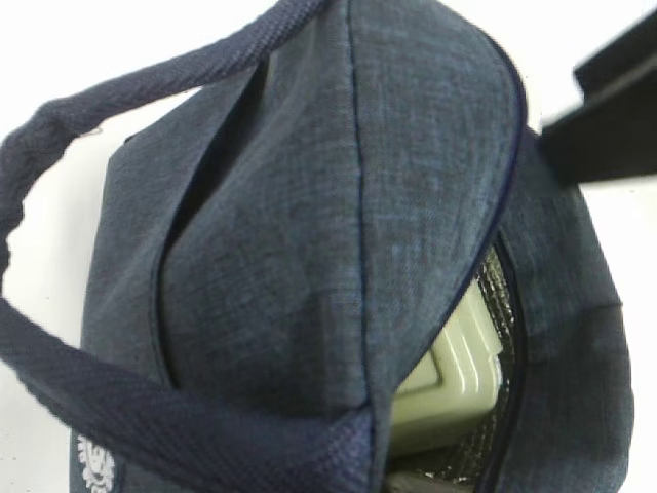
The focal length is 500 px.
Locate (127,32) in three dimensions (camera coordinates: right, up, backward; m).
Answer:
(-0.152, 0.150, -0.379)

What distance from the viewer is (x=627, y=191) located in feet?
1.300

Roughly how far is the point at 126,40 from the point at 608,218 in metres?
0.387

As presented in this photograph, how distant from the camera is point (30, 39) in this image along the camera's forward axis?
14.56 inches

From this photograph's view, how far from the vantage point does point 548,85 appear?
0.406m

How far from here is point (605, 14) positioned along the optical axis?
0.425 m

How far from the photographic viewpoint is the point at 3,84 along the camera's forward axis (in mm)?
360

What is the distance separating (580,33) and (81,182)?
40.5 cm

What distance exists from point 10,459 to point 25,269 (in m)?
0.117

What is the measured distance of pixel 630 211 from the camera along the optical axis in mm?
393

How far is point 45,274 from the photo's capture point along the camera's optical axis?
0.336m

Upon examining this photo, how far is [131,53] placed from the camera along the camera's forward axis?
1.235ft

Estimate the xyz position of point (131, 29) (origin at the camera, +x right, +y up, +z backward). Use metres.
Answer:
(-0.149, 0.152, -0.380)

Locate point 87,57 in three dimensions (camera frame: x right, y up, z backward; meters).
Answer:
(-0.178, 0.129, -0.372)

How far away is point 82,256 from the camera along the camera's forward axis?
34.1 centimetres
